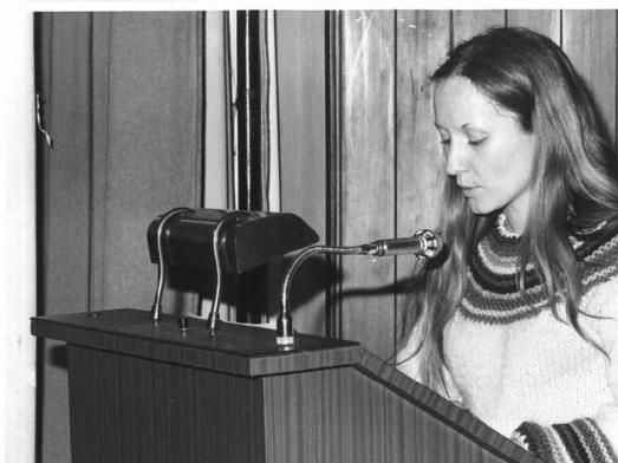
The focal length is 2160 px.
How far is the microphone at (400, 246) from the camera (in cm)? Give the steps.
Edge pixels: (360, 246), (442, 246)
True span parallel to the image plane ≈ 8.2 cm
Span in pixels = 442 − 360 = 82 px
Distance = focal length × true span ÷ span in pixels = 2160 × 8.2 ÷ 82 = 216.0 cm
